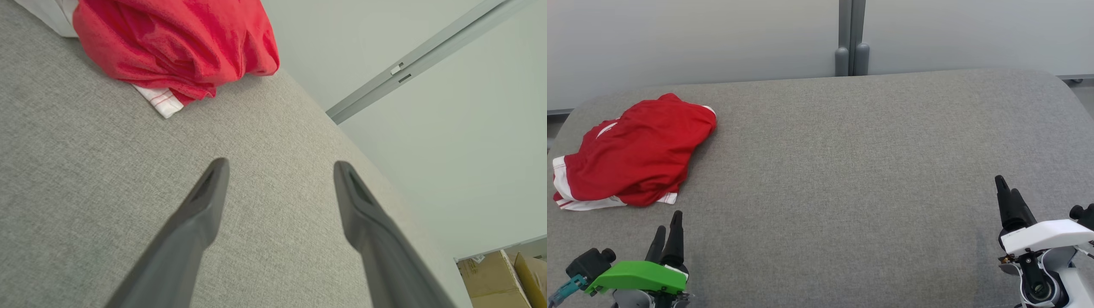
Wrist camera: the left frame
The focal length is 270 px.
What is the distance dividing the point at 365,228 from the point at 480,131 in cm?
85.3

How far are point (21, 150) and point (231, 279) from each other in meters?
0.139

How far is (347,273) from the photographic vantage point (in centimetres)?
26.4

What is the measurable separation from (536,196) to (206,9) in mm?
1131

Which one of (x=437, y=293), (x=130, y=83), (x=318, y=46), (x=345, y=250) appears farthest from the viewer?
(x=318, y=46)

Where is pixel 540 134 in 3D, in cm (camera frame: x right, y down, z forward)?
(73.9, -5.3, 70.0)

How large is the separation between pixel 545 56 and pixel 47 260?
91.8cm

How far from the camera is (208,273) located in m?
0.166

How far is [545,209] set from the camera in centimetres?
84.8

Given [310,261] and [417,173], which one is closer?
[310,261]

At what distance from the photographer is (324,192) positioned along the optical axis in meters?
0.304

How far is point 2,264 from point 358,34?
661 mm

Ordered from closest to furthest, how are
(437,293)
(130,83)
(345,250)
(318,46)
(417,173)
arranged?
1. (437,293)
2. (130,83)
3. (345,250)
4. (318,46)
5. (417,173)

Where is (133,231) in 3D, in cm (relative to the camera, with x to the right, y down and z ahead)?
(-7.9, 4.3, 14.6)

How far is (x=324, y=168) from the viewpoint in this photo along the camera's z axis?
13.00 inches

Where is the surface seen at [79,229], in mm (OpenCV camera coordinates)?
(-97, 38, 129)

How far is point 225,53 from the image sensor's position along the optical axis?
19.5cm

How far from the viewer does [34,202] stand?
12.1cm

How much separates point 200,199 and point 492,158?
3.159 feet

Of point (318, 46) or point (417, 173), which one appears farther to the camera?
point (417, 173)

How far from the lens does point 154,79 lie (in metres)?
0.185

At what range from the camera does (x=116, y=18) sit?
6.23 inches

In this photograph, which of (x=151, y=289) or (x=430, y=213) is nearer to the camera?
(x=151, y=289)
